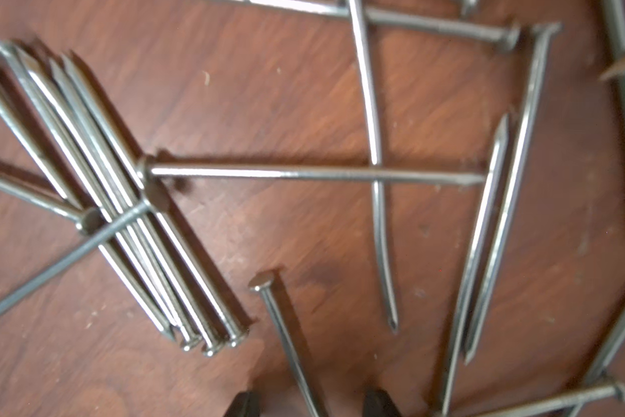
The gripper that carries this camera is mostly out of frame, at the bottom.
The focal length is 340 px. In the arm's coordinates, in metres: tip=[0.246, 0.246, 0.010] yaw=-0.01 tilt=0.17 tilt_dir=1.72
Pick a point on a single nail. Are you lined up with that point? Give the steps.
Single nail: pixel (302, 378)
Going straight down, the gripper lands at: (314, 413)
Offset right in the image ~ -0.004 m
Offset up in the image ~ 0.012 m
Image right, in the arm's axes = (cos(yaw), sin(yaw)) = (cos(-0.01), sin(-0.01)) = (1.000, -0.010)
Image up, in the arm's axes = (-sin(yaw), cos(yaw)) = (0.010, 1.000)
Move = offset right * image right + offset up * image up = -0.004 * (1.000, -0.010) + 0.012 * (0.010, 1.000) = (-0.004, 0.012) m
New position = tip + move = (0.246, 0.246) + (-0.004, 0.012) = (0.242, 0.258) m
Length of the move = sqrt((-0.004)**2 + 0.012**2) = 0.013 m
Lined up (within 0.02 m)? 0.013 < 0.02, so yes
